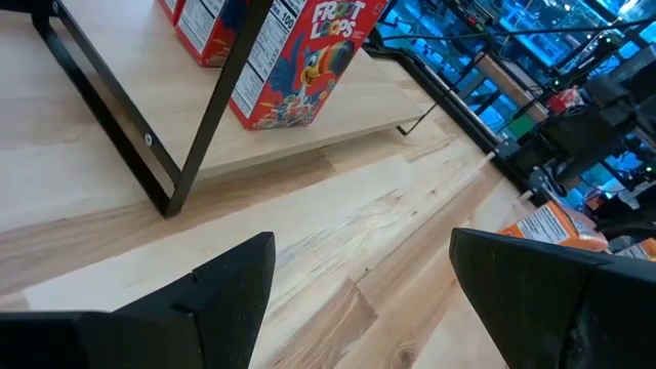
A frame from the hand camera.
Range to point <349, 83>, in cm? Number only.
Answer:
39.0
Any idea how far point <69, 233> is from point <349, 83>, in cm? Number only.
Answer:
30.4
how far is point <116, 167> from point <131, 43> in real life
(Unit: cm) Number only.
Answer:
8.7
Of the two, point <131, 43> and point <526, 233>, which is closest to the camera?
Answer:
point <131, 43>
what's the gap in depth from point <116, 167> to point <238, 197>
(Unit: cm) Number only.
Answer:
4.4
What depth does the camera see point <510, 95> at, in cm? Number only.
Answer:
133.6
